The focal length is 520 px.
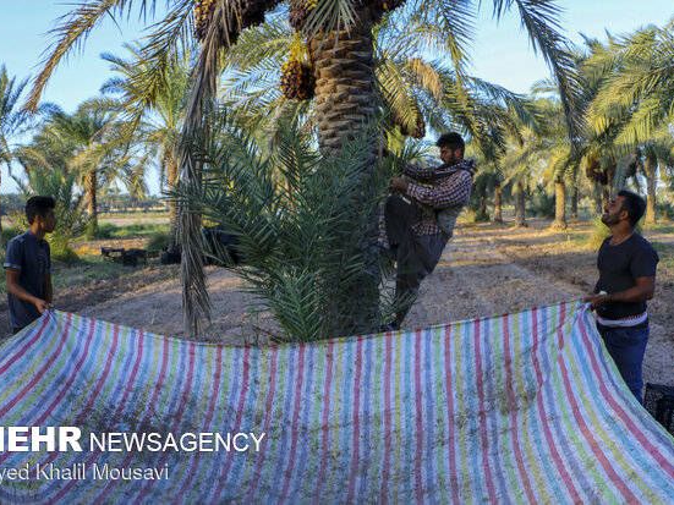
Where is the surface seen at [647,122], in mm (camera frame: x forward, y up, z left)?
(13670, 3344, -8009)

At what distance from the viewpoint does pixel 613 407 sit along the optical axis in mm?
2637

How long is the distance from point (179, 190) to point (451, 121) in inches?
411

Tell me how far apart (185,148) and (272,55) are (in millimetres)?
6886

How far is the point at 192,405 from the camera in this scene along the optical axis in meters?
3.24

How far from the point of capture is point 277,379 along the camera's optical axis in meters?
3.28

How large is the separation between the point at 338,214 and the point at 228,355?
1.40 m

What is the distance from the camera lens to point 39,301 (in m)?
3.47

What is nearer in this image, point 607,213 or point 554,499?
point 554,499

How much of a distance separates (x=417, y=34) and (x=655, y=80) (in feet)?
21.8

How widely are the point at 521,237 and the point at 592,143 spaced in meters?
7.80

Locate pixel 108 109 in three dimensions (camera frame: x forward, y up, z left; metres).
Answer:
(19.98, 5.51, 8.80)

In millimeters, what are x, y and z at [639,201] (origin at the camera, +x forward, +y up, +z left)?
(3679, 357, -2097)

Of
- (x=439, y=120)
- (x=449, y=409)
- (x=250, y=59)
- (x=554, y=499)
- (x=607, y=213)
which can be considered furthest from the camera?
(x=439, y=120)

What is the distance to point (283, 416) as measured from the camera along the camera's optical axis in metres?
3.19

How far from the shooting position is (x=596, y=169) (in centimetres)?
2792

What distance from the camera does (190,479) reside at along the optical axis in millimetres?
2966

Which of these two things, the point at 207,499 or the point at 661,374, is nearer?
the point at 207,499

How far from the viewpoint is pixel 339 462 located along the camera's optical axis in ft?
10.0

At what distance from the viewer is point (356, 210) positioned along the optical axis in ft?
14.1

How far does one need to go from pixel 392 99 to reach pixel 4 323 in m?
8.12

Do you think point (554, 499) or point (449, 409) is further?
point (449, 409)

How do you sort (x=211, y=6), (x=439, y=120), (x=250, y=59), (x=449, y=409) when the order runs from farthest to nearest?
1. (x=439, y=120)
2. (x=250, y=59)
3. (x=211, y=6)
4. (x=449, y=409)
